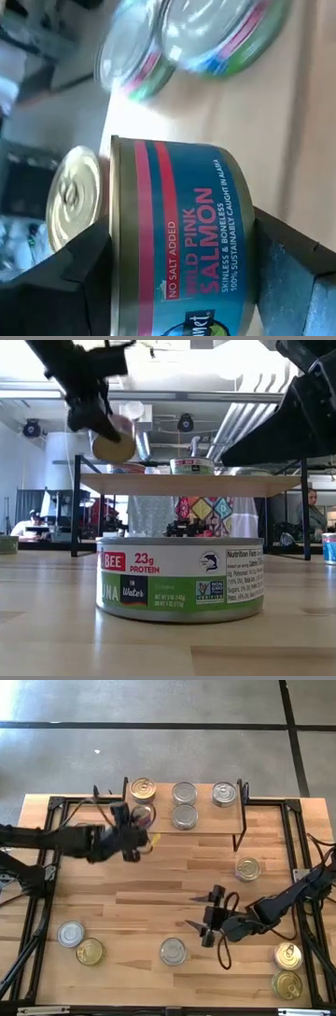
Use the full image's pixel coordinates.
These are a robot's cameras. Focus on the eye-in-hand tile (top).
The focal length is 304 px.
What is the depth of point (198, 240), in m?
0.080
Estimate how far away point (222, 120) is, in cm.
19.4
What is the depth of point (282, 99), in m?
0.166
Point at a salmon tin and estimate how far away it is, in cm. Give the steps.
Position in the image: (180, 238)
Edge pixels: (114, 237), (253, 234)
Size in pixels = sqrt((253 - 114)^2 + (237 - 234)^2) = 139 px
Actual size: about 3.9 cm
Depth = focal length * actual size / size in pixels = 304 * 3.9 / 139 = 8.5 cm
